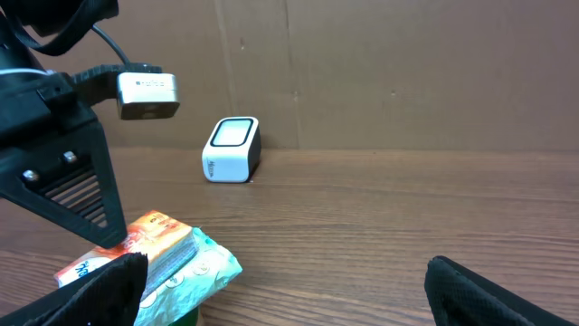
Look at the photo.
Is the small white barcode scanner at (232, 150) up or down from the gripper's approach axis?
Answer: Go down.
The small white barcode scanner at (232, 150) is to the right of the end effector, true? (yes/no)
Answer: no
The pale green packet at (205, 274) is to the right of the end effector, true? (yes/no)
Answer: no
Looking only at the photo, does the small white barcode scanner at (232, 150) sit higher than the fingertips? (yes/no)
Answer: Yes.
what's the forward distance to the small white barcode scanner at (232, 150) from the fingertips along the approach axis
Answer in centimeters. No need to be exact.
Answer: 41 cm forward.
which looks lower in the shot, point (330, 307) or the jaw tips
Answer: In the shot, point (330, 307) appears lower than the jaw tips.
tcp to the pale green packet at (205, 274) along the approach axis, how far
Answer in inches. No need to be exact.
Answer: It's 3 in.
